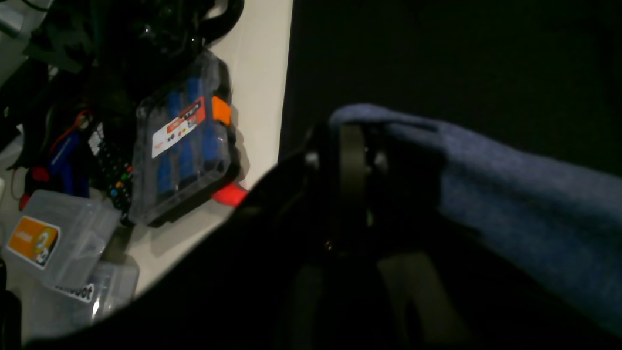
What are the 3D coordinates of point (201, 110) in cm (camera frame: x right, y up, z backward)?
(-9.7, 5.8, -29.6)

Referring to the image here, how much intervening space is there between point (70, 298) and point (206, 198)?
0.567 ft

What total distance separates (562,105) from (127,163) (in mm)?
378

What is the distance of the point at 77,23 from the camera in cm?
43.6

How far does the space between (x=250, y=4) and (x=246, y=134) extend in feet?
0.506

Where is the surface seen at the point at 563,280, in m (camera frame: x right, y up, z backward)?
(0.120, -0.050, -0.140)

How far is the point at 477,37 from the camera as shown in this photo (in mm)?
200

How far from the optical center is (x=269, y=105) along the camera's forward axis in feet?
0.971

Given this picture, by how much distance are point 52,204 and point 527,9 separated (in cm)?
44.1

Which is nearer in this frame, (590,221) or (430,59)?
(590,221)

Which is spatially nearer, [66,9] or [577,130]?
[577,130]

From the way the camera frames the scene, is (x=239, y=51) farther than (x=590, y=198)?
Yes

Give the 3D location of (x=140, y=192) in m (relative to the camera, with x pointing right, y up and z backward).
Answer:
(-0.152, -0.016, -0.303)

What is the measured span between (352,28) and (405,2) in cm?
4.6

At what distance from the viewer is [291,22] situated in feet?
1.003

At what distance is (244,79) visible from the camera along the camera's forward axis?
325 millimetres

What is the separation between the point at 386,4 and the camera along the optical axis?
0.819ft

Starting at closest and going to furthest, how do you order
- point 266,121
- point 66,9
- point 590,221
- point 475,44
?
point 590,221 → point 475,44 → point 266,121 → point 66,9

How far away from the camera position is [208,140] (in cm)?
27.8

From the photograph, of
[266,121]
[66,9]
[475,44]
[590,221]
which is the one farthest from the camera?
[66,9]

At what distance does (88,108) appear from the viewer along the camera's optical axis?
41.8cm

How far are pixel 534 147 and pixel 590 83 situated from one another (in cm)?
4.5

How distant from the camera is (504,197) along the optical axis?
15.2 centimetres
